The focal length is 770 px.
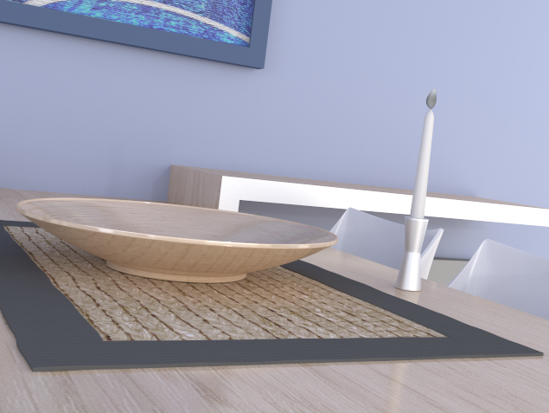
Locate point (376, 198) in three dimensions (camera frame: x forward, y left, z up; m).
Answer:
(2.34, -0.31, 0.02)

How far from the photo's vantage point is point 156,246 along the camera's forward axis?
1000 millimetres

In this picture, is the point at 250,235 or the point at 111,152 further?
the point at 111,152

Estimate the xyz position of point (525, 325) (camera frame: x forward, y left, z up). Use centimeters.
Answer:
(110, -36, -17)

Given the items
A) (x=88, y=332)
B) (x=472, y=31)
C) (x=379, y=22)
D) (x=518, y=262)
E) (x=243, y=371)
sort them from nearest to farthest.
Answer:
(x=243, y=371) < (x=88, y=332) < (x=518, y=262) < (x=379, y=22) < (x=472, y=31)

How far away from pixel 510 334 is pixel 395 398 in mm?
397

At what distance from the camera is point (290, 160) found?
271 cm

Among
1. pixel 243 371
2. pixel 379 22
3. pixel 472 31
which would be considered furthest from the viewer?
pixel 472 31

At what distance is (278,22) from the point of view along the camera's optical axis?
2633 mm

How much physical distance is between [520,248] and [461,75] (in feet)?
2.64

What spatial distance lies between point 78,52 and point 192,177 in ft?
1.70

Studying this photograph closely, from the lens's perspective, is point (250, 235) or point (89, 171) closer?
point (250, 235)

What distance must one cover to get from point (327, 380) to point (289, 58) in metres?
2.06

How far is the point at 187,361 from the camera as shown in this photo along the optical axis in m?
0.73

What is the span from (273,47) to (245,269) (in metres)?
1.65

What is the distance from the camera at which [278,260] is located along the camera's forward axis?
1.09 meters

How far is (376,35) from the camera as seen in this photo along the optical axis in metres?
2.80

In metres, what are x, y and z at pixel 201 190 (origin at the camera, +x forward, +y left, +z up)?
(2.26, 0.21, 0.05)

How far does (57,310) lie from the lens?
0.87m

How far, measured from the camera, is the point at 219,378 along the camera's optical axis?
698mm

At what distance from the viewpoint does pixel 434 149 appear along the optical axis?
2.97 m

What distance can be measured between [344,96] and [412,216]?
1.53 metres

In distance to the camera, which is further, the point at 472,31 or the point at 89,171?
the point at 472,31
